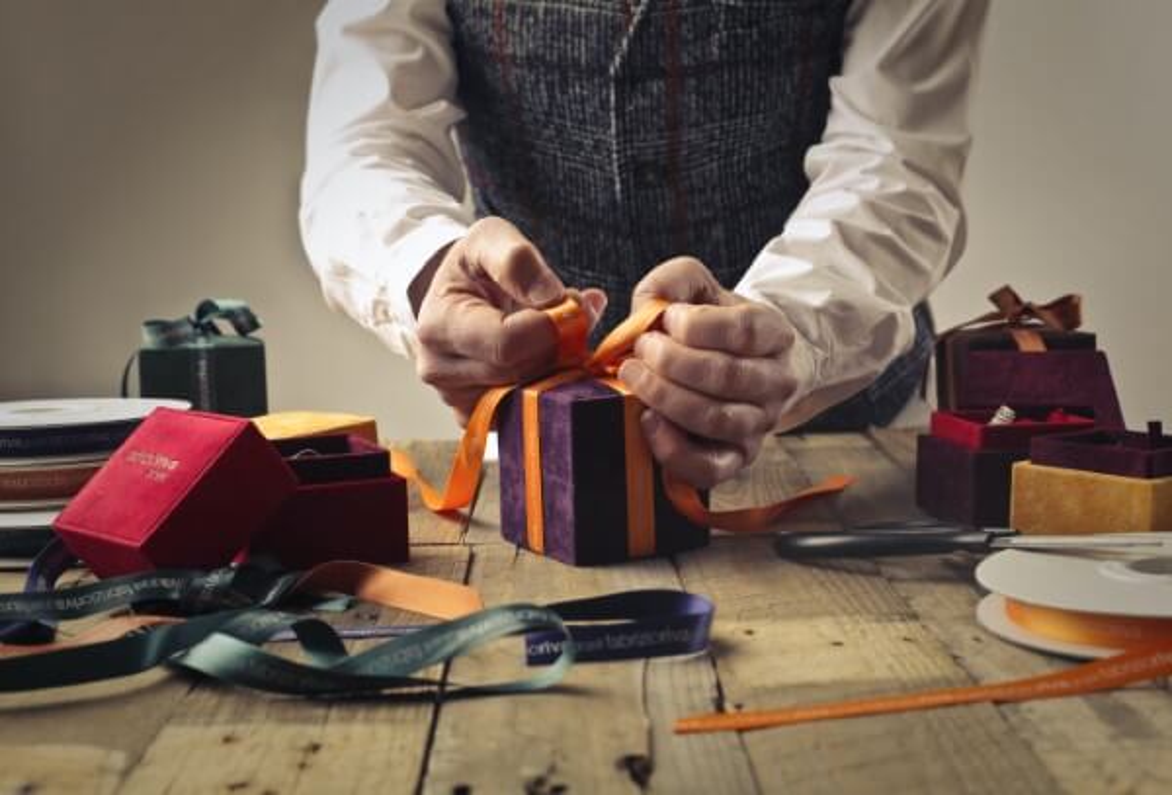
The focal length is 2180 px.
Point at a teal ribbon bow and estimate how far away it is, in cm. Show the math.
Pixel: (194, 329)
Edge pixels: (124, 368), (247, 305)
Size in the image = √((247 - 124)² + (368 - 305)²) = 138 px
True size ≈ 8.5 cm
Distance from the camera = focal length · true size / size in the image = 2180 · 8.5 / 138 = 134.3 cm
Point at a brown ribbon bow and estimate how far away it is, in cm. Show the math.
Pixel: (1026, 317)
Edge pixels: (940, 334), (1081, 313)
Size in the image = √((1081 - 940)² + (334 - 313)²) = 143 px
True size ≈ 8.1 cm
Distance from the camera = focal length · true size / size in the image = 2180 · 8.1 / 143 = 123.5 cm
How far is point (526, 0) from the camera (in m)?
1.369
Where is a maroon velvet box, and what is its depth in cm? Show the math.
Pixel: (176, 495)
Edge pixels: (63, 540), (280, 456)
Size in the image = √((280 - 63)² + (540 - 456)²) = 233 px
True size ≈ 10.5 cm
Distance from the camera = focal length · true size / size in the image = 2180 · 10.5 / 233 = 98.2 cm
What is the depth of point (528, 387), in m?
1.074
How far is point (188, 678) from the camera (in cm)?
87.3
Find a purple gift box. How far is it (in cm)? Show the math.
Pixel: (581, 479)
Edge pixels: (514, 393), (653, 553)
Size in the image = √((653 - 514)² + (553 - 393)²) = 212 px
True size ≈ 10.1 cm
Distance from the camera = focal length · true size / size in the image = 2180 · 10.1 / 212 = 103.9 cm
